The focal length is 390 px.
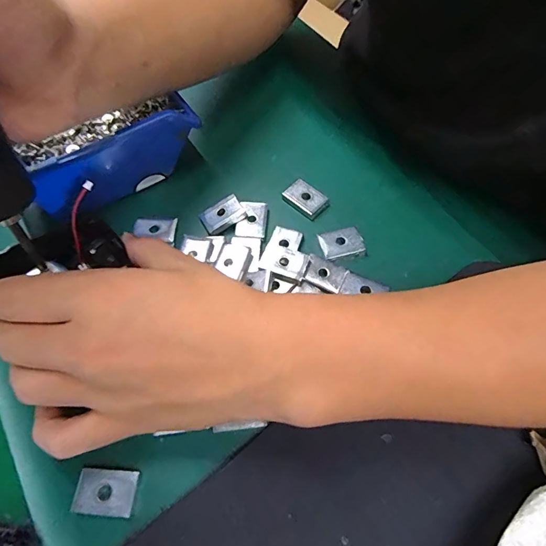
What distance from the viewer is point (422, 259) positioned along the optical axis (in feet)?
0.824

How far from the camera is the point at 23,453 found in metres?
0.202

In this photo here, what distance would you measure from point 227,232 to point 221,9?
5.49 inches

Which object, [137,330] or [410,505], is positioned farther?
[410,505]

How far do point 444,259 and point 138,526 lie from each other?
223mm

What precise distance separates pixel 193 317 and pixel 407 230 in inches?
6.38

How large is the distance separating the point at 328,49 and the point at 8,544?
17.17 inches

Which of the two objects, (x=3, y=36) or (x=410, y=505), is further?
(x=410, y=505)

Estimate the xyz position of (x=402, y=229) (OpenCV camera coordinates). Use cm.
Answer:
(8.5, -2.9, 26.0)

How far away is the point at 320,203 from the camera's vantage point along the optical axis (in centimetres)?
27.0

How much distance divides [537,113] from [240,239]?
17.1 centimetres

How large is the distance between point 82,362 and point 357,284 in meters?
0.154

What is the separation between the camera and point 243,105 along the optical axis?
1.066 feet

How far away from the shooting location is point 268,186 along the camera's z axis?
0.278 metres

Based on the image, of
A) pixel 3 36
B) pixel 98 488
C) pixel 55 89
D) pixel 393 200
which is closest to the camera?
pixel 3 36

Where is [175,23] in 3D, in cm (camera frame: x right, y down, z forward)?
(-5.4, -13.8, 21.7)

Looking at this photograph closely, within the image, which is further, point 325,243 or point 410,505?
point 325,243

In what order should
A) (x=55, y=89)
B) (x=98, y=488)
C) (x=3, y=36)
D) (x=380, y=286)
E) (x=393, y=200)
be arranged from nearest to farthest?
(x=3, y=36)
(x=55, y=89)
(x=98, y=488)
(x=380, y=286)
(x=393, y=200)

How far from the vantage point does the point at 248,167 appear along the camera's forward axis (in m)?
0.288

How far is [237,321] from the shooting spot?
0.543ft

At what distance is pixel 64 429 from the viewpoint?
0.175 m

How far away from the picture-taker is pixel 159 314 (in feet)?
0.531

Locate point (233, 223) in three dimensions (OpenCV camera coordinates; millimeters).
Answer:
(-26, -33, 263)
